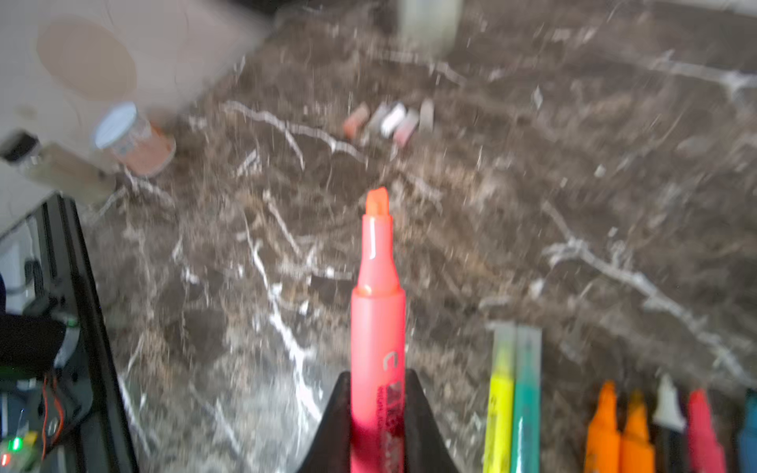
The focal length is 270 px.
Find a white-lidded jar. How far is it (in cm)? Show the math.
Pixel: (131, 138)
Edges: (118, 161), (151, 123)
Span in the image = √((151 - 118)² + (161 - 123)²) = 50 px
Actual span ≈ 6.9 cm
Depth = focal length · actual span / span in the image = 270 · 6.9 / 50 = 37.3 cm
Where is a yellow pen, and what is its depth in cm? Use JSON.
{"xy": [500, 393], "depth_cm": 18.1}
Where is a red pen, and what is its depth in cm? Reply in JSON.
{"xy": [377, 295], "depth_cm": 7.1}
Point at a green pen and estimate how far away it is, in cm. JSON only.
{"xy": [526, 393], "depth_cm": 17.7}
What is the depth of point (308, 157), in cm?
34.0
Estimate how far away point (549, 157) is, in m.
0.258
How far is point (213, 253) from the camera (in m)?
0.314
